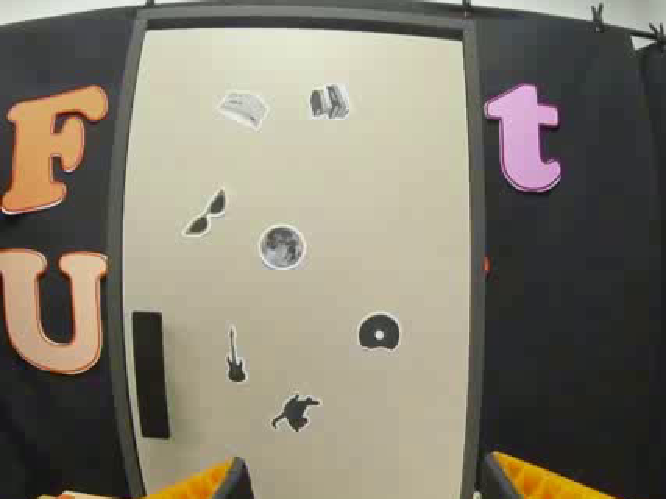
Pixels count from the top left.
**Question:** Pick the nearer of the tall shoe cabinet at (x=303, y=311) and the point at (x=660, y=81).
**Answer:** tall shoe cabinet at (x=303, y=311)

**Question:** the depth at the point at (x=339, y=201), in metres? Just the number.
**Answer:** 0.48

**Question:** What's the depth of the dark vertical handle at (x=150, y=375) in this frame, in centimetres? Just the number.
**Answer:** 44

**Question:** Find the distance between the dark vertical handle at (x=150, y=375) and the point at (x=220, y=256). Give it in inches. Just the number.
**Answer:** 6

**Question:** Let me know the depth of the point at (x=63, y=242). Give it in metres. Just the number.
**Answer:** 1.03

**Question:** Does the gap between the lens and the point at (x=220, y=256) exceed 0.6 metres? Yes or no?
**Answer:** no

